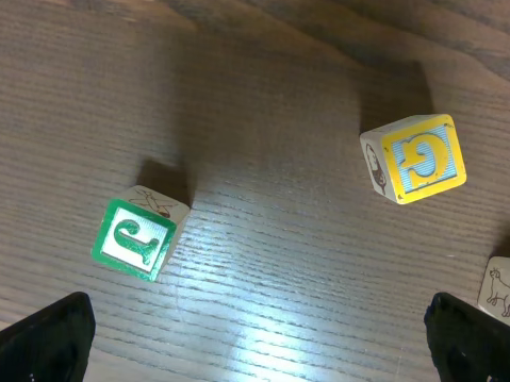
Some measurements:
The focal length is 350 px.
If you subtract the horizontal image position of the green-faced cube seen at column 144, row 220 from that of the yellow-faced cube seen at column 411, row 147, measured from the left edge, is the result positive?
yes
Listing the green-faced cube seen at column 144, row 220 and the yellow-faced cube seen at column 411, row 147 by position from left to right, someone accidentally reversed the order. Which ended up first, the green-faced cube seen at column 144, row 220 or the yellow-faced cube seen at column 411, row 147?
the yellow-faced cube
